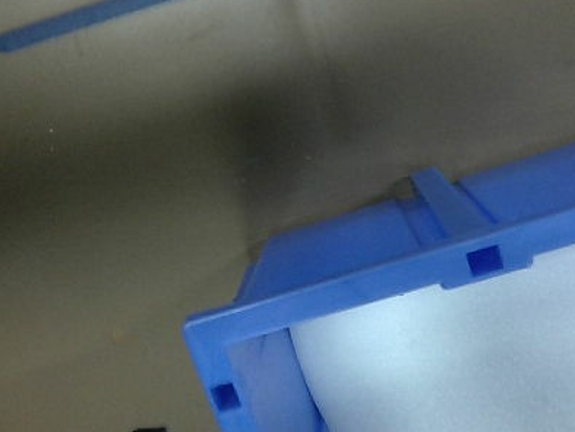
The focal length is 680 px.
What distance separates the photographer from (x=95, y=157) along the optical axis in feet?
1.148

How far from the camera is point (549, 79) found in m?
0.330

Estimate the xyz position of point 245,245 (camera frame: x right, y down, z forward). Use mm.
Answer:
(-22, 15, 356)

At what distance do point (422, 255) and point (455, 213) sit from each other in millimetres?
53

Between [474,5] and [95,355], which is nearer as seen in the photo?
[474,5]

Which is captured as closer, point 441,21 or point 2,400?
point 441,21

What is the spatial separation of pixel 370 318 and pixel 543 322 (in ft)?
0.284

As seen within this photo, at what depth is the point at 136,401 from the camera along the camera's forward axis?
377 mm

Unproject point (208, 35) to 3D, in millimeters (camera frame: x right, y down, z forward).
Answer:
(-38, -88, 333)

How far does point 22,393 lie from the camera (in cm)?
37.9

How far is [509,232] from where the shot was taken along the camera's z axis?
0.651 ft

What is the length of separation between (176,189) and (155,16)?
0.085 metres

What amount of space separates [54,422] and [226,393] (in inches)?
7.88

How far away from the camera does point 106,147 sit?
34.8cm

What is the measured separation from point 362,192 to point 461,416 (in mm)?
127

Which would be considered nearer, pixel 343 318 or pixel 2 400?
pixel 343 318

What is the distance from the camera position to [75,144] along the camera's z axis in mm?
349

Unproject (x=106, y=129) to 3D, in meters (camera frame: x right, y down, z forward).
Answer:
(-0.092, -0.044, 0.347)

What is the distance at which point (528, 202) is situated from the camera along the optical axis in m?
0.257

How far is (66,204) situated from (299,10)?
0.506 feet

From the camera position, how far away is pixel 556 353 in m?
0.337
